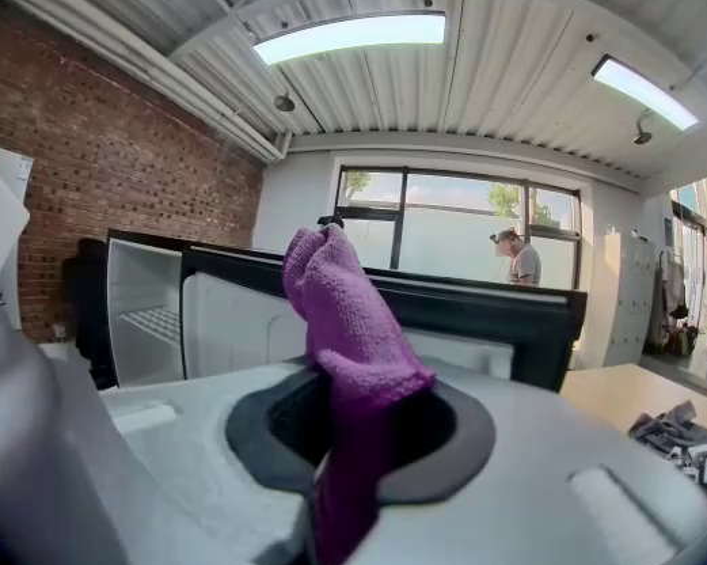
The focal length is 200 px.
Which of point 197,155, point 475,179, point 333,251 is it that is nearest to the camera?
point 333,251

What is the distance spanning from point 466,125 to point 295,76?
1813 millimetres

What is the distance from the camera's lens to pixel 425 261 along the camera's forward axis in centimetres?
245.0

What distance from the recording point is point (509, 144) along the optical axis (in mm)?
1659

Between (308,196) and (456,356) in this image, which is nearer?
(456,356)

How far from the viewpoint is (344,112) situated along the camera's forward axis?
1.756 m

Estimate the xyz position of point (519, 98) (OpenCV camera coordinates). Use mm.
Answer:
(1447, -1548, 1025)

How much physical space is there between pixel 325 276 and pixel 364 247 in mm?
2529

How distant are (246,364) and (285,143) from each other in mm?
2932

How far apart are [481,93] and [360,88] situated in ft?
3.618

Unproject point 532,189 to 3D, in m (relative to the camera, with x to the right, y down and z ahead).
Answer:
(2.353, -1.144, 1.959)

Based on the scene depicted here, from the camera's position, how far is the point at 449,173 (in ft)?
7.354

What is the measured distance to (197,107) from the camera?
1218 millimetres

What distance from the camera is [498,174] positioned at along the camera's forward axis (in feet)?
6.713

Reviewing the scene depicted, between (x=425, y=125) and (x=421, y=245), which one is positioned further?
(x=421, y=245)

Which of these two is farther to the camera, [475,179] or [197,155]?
[475,179]

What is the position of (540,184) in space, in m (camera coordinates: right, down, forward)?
(2.494, -1.223, 1.911)

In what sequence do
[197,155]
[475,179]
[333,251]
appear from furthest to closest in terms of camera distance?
[475,179] → [197,155] → [333,251]

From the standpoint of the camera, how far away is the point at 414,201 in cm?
240.1

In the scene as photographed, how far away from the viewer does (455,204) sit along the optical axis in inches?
90.02

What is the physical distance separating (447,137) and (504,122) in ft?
2.151

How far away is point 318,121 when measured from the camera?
1.989 meters

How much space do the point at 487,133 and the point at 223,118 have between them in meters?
2.834
